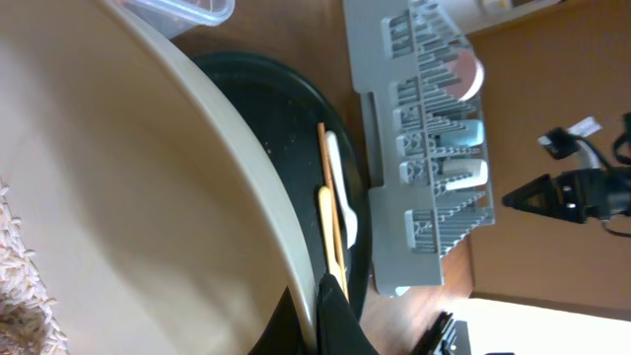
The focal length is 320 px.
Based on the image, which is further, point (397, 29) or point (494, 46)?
point (494, 46)

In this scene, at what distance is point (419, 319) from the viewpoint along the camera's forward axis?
2.046ft

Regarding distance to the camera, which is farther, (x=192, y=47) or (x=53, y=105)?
(x=192, y=47)

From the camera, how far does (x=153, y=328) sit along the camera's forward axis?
141 millimetres

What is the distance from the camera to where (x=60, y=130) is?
12.1 cm

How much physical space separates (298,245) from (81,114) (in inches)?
3.98

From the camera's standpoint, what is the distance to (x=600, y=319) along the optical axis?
0.85 m

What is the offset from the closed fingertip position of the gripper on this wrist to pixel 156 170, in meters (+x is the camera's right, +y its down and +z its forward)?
(-0.061, -0.037, 0.027)

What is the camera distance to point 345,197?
43.5 cm

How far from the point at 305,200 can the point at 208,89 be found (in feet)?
0.99

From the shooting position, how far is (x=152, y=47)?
2.68 inches

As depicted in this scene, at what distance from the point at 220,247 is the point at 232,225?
1.3 cm

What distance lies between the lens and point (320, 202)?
0.39m

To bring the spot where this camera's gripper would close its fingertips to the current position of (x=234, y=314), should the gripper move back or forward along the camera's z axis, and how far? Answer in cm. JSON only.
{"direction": "forward", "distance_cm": 3.7}

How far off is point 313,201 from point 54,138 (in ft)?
0.94

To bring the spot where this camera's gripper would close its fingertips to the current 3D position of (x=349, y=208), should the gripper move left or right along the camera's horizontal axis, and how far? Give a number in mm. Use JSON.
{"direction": "right", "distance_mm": 45}

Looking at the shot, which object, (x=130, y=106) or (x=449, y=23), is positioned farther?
(x=449, y=23)

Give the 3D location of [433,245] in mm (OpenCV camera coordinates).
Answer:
(160, 91, 439)

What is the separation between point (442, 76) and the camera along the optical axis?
25.49 inches

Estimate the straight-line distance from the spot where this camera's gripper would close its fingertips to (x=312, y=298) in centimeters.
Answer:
2.5

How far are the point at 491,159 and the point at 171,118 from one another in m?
1.08

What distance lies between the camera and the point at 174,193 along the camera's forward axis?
4.89 inches

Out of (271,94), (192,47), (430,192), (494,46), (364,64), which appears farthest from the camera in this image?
(494,46)

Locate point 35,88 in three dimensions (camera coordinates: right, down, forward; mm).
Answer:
(-101, -32, 114)

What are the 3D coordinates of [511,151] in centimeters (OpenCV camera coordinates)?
(59.2, -8.3, 97.0)

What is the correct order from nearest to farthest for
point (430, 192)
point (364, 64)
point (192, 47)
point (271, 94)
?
1. point (192, 47)
2. point (271, 94)
3. point (430, 192)
4. point (364, 64)
